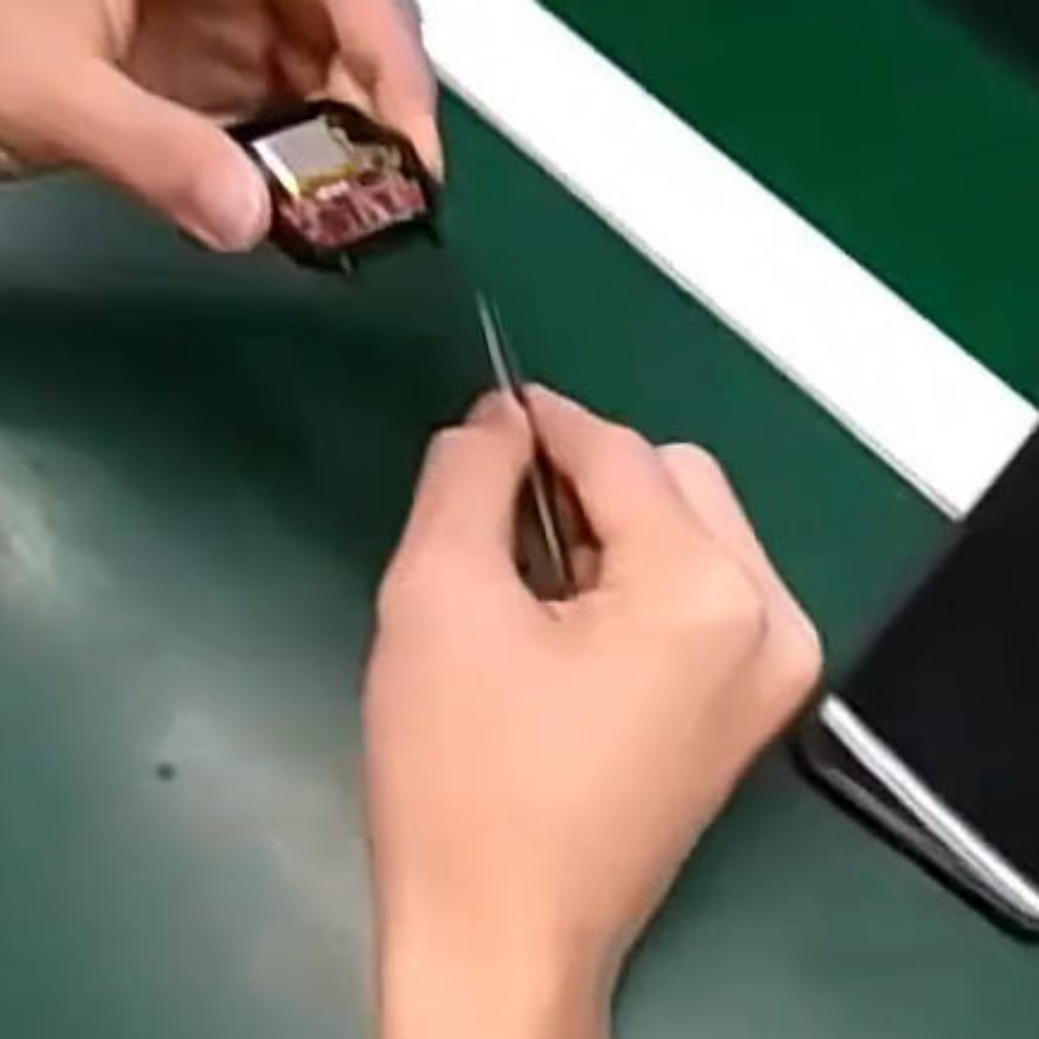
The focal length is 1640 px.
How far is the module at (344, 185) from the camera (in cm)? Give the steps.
Edges: (288, 104), (353, 271)
Actual size ≈ 3.7 cm
Apparent size = √((353 − 288)² + (271 − 104)²) = 179 px
Depth = focal length × actual size / apparent size = 1640 × 3.7 / 179 = 33.9 cm
